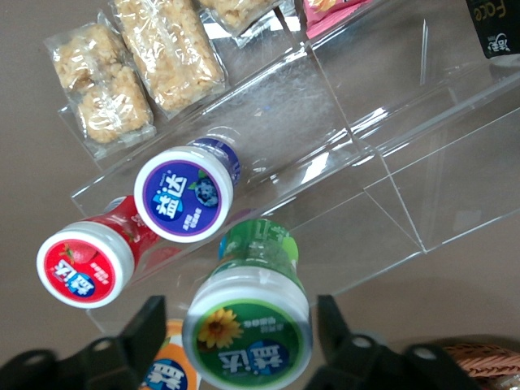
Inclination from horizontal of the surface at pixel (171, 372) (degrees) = 85 degrees
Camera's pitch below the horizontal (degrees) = 74 degrees
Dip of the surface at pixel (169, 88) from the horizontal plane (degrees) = 11 degrees
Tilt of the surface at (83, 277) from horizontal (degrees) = 3 degrees
